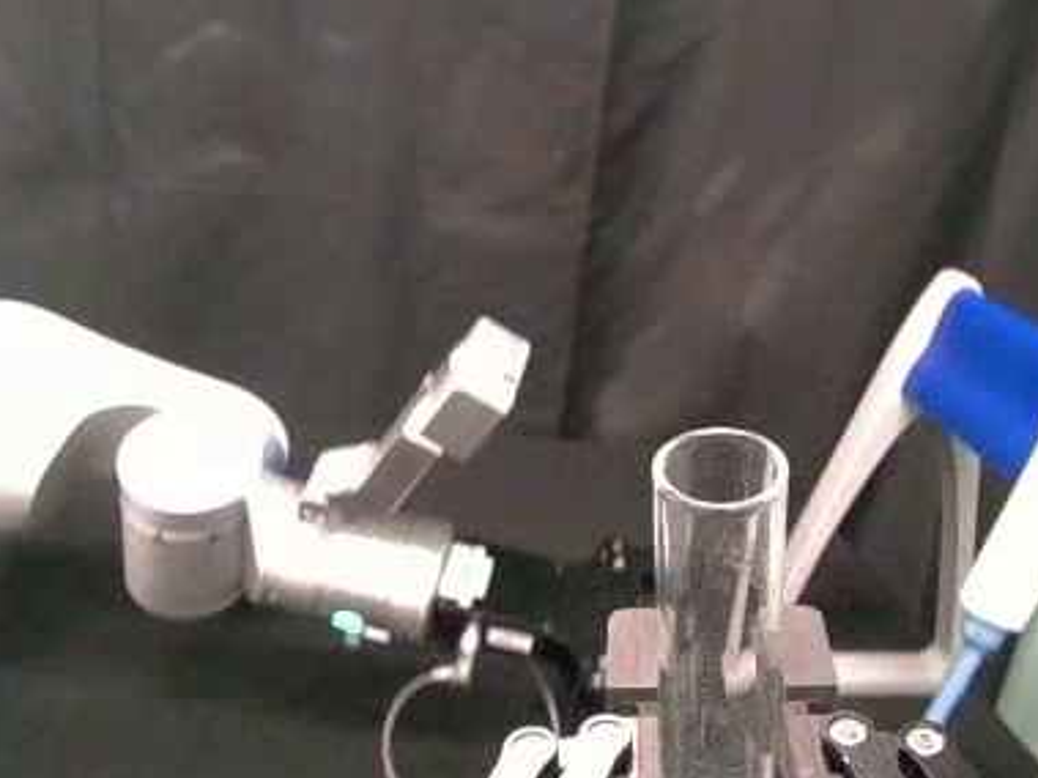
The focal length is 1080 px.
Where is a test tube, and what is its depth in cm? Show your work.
Position in the image: (718, 475)
Edge pixels: (666, 643), (773, 643)
Apparent size = 773 − 666 = 107 px
Real size ≈ 1.6 cm
Depth = focal length × real size / apparent size = 1080 × 1.6 / 107 = 16.1 cm
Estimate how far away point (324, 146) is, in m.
0.83
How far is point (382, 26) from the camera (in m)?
0.81
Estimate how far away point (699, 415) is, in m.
0.99
